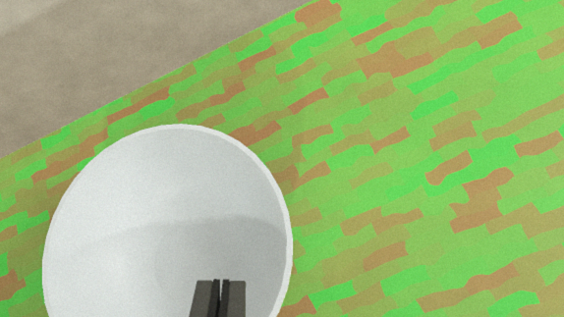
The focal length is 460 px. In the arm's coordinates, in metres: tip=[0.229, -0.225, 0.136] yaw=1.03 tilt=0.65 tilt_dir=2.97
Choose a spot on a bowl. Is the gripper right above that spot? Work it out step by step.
Bowl: pixel (159, 246)
Where the gripper would land if it went straight down: (273, 308)
Offset right in the image ≈ -0.090 m
Offset up in the image ≈ 0.041 m
Image right, in the arm's axes = (cos(yaw), sin(yaw)) = (cos(1.03), sin(1.03)) = (0.515, 0.857)
Image up, in the arm's axes = (-sin(yaw), cos(yaw)) = (-0.857, 0.515)
Move = offset right * image right + offset up * image up = -0.090 * (0.515, 0.857) + 0.041 * (-0.857, 0.515) = (-0.081, -0.056) m
Goal = tip + move = (0.229, -0.225) + (-0.081, -0.056) = (0.148, -0.281) m
Distance to move = sqrt((-0.081)^2 + (-0.056)^2) = 0.098 m
Lined up (within 0.02 m)? 0.098 >= 0.02, so no
